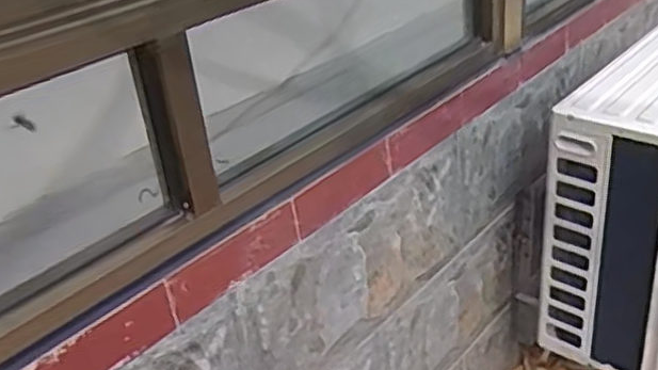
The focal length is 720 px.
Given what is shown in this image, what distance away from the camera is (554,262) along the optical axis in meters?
1.57

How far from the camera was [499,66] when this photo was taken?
1.48m

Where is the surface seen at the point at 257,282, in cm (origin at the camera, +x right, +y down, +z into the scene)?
(-10.6, 14.5, 109.5)

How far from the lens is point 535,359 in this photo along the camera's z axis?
200.5cm

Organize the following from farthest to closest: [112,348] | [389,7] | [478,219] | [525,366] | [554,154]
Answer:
[525,366], [478,219], [554,154], [389,7], [112,348]

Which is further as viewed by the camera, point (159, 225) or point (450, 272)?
point (450, 272)

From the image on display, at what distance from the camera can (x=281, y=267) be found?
1.12 metres

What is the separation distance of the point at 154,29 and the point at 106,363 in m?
0.42

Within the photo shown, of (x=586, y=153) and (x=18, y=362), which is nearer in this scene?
(x=18, y=362)

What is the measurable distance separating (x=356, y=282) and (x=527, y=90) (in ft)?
2.06

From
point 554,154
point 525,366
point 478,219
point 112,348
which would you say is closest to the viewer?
point 112,348

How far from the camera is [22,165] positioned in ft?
3.75

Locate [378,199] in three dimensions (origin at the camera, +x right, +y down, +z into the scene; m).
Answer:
(0.089, 0.026, 1.279)

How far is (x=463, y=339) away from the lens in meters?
1.73

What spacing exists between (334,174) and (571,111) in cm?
52.1

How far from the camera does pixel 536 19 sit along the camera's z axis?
1.59 meters

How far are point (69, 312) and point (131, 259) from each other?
0.325ft

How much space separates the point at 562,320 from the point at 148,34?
116.0 cm

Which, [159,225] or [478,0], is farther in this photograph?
[478,0]

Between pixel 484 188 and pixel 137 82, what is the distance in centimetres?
88.0

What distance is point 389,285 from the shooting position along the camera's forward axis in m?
1.40

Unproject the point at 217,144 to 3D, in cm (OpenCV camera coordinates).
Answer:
(-16.0, -5.9, 103.8)

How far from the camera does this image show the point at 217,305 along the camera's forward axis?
104.5 centimetres
